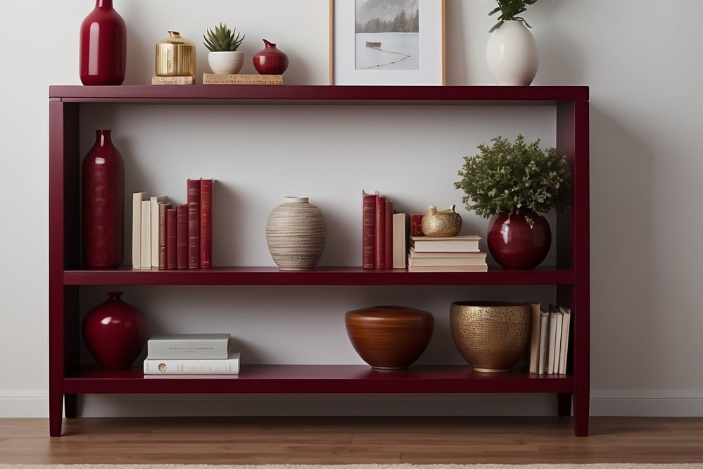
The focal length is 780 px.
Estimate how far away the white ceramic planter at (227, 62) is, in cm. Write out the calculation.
Opposite edges: (208, 63), (243, 62)
Real span ≈ 12.5 cm
Apparent span = sqrt((243 - 208)^2 + (63 - 62)^2) = 35 px
Distance = focal length * real span / apparent span = 780 * 12.5 / 35 = 278.6 cm
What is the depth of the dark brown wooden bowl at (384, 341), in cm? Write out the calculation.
Opposite edges: (346, 330), (433, 330)
Real span ≈ 30.9 cm
Apparent span = 433 - 346 = 87 px
Distance = focal length * real span / apparent span = 780 * 30.9 / 87 = 277.0 cm
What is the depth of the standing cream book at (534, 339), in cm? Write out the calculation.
Opposite edges: (536, 303), (533, 374)
Real span ≈ 25.4 cm
Apparent span = sqrt((536 - 533)^2 + (374 - 303)^2) = 71 px
Distance = focal length * real span / apparent span = 780 * 25.4 / 71 = 279.0 cm
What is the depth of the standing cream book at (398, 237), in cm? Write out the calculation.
Opposite edges: (399, 212), (399, 269)
Real span ≈ 20.2 cm
Apparent span = 269 - 212 = 57 px
Distance = focal length * real span / apparent span = 780 * 20.2 / 57 = 276.4 cm
